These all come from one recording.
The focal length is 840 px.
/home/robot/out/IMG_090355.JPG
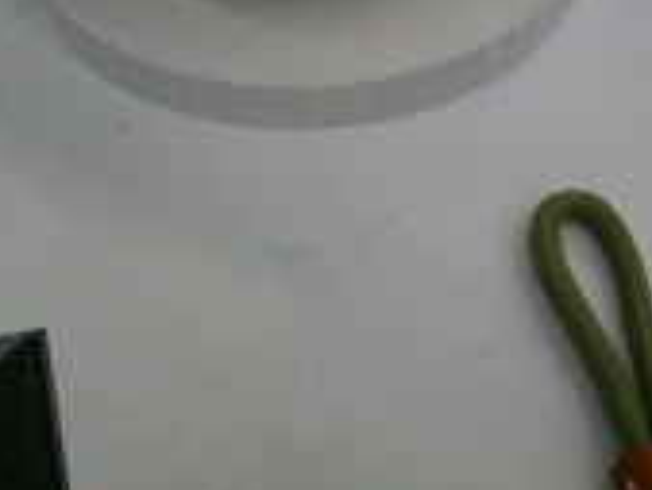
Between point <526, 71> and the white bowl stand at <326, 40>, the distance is 5.6 centimetres.
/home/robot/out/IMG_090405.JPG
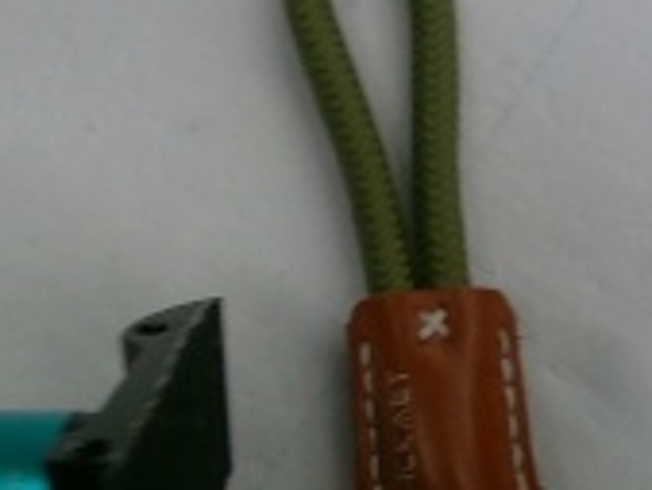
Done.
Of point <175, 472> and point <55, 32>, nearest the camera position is point <175, 472>.
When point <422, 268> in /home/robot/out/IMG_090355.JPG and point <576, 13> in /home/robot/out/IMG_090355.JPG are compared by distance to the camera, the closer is point <422, 268> in /home/robot/out/IMG_090355.JPG.
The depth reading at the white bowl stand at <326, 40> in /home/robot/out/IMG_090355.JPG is 22.1 centimetres.
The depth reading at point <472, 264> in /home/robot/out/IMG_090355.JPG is 19.9 centimetres.
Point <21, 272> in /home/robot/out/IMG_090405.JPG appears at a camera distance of 12.6 centimetres.
